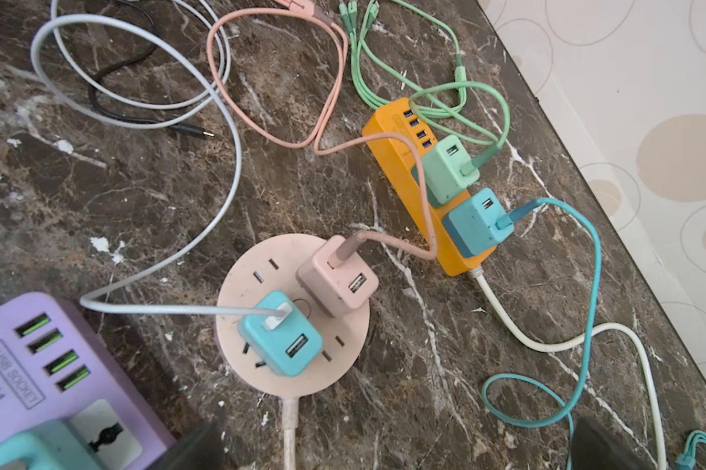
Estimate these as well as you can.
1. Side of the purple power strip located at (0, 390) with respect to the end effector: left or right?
left
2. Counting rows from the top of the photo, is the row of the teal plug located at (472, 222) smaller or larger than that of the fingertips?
smaller
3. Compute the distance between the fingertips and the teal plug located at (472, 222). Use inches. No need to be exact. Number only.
8
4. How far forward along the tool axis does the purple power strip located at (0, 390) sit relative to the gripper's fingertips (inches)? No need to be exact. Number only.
2
